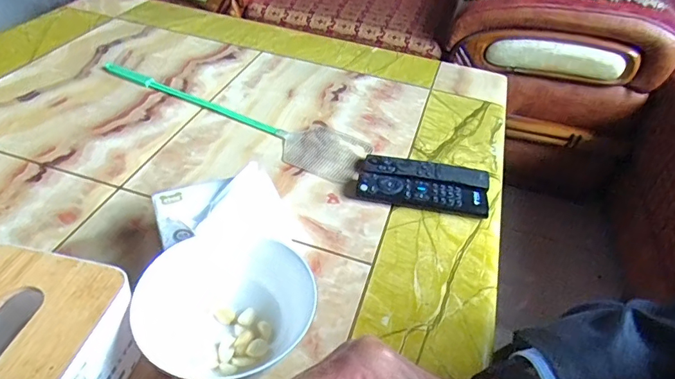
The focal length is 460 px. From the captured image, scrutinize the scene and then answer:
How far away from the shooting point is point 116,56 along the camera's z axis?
0.794 metres

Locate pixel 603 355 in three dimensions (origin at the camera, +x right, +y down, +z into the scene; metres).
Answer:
(0.167, 0.104, 0.287)

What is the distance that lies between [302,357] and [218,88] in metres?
0.488

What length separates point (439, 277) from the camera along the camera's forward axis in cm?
49.0

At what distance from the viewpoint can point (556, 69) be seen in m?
1.134

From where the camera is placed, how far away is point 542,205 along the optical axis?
4.291 feet

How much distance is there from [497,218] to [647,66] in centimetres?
85.2

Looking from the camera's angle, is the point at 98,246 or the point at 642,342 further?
the point at 98,246

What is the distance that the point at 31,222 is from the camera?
498 millimetres

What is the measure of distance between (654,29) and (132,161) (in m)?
1.184

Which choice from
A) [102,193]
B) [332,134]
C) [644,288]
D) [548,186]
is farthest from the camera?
[548,186]

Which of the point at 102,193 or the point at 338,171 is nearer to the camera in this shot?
the point at 102,193

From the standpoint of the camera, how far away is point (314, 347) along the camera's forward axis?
0.416 metres

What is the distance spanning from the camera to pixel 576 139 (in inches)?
49.07

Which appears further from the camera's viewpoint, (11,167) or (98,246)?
(11,167)

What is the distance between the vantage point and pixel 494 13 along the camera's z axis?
1.105 metres

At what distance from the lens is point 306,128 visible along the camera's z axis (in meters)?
0.683

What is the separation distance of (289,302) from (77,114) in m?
0.474

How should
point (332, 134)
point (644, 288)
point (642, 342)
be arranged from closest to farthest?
point (642, 342) → point (332, 134) → point (644, 288)

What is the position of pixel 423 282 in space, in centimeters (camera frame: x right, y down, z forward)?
(9.0, 9.7, 48.1)

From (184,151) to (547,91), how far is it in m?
0.962

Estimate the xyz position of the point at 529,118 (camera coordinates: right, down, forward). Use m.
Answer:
(0.523, -0.193, 1.249)

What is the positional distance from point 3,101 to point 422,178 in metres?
0.612
